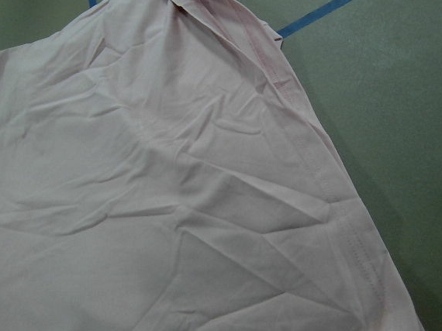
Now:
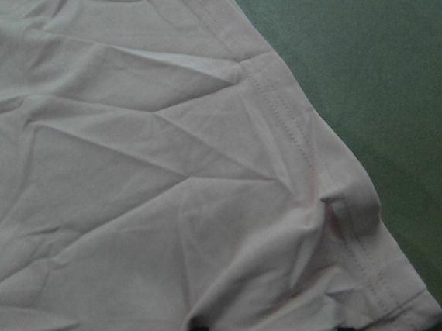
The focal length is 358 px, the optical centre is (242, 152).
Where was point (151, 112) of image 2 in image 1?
[260, 234]
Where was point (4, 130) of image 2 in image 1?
[162, 229]
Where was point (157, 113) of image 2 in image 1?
[265, 236]
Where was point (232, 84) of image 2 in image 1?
[322, 222]
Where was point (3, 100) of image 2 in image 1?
[162, 205]
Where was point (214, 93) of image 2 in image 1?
[308, 226]
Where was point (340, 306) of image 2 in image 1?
out of view
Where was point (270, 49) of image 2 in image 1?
[356, 194]
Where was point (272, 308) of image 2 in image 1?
out of view
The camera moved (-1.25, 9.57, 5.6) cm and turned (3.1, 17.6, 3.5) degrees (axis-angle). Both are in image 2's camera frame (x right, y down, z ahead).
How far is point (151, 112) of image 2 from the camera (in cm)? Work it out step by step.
Same point in image 1: (260, 234)
Lens distortion: small
With the camera's turn undone = (260, 234) rotated by (-3.1, -17.6, -3.5) degrees = (153, 260)
Parallax in y = 260 - 112 = 148 px
Pixels from centre = 260 - 152 = 108 px
Depth = (focal length * move down - pixels from centre * move ahead) / parallax = (358 * 9.57 - 108 * 5.6) / 148 = (3426.06 - 604.8) / 148 = 2821.26 / 148 = 19.1 cm
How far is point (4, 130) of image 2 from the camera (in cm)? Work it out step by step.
Same point in image 1: (162, 229)
Lens distortion: small
With the camera's turn undone = (162, 229) rotated by (-3.1, -17.6, -3.5) degrees = (38, 270)
Parallax in y = 270 - 130 = 140 px
Pixels from centre = 270 - 152 = 118 px
Depth = (focal length * move down - pixels from centre * move ahead) / parallax = (358 * 9.57 - 118 * 5.6) / 140 = (3426.06 - 660.8) / 140 = 2765.26 / 140 = 19.8 cm
